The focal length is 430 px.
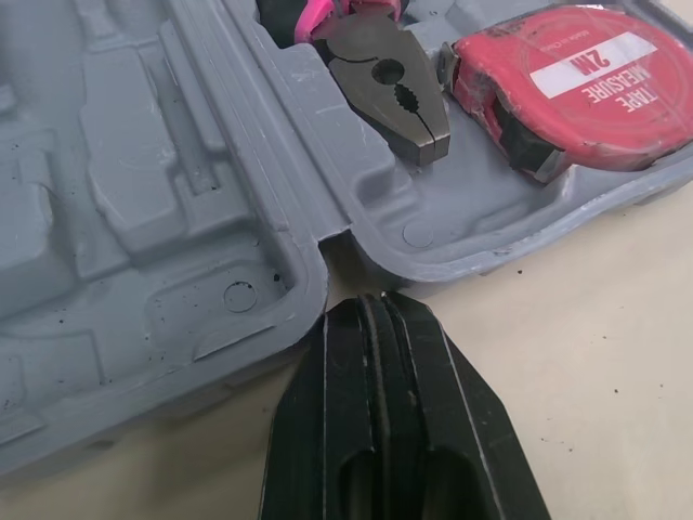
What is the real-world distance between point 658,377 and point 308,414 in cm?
8.4

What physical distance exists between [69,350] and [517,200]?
0.111 m

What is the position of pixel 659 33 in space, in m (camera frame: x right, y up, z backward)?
(0.086, 0.063, -0.117)

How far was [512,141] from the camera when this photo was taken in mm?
112

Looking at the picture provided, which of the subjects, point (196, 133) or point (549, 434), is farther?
point (196, 133)

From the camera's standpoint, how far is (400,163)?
0.113 meters

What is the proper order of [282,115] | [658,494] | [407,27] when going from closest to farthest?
[658,494] < [282,115] < [407,27]

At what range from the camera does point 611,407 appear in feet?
0.307

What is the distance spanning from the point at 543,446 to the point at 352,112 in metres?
0.090

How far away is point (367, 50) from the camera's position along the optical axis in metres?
0.122

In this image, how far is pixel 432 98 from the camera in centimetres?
11.4

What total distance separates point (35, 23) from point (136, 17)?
0.033 metres

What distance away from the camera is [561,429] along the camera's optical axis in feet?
0.300

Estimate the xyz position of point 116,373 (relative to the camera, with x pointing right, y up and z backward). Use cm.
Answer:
(-5.0, -2.4, -9.1)

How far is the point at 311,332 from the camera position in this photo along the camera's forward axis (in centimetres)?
8.2

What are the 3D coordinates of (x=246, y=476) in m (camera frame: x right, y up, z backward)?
(-0.021, -0.045, -0.088)

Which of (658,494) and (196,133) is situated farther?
(196,133)

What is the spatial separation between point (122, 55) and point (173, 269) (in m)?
0.072

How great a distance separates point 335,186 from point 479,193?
3.9 cm

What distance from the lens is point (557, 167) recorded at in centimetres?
10.7

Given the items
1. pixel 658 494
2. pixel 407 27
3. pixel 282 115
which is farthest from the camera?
pixel 407 27

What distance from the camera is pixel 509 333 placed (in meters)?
0.101
